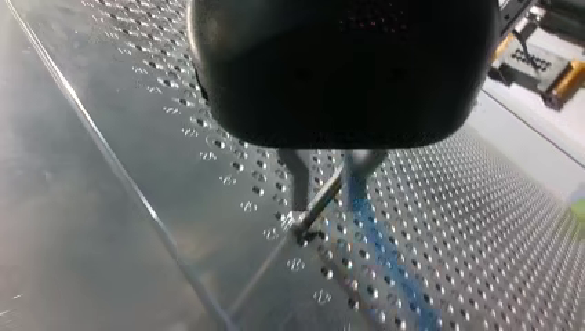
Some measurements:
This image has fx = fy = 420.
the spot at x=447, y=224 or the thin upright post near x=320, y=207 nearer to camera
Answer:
The thin upright post near x=320, y=207 is in front.
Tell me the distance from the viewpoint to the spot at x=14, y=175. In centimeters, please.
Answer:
15.3 cm or so.
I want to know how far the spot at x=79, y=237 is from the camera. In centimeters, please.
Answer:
14.9 cm or so.
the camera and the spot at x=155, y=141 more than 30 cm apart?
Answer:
no
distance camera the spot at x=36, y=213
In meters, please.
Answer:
Somewhere near 0.147 m.
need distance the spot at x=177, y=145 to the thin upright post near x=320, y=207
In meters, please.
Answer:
It's about 0.083 m.
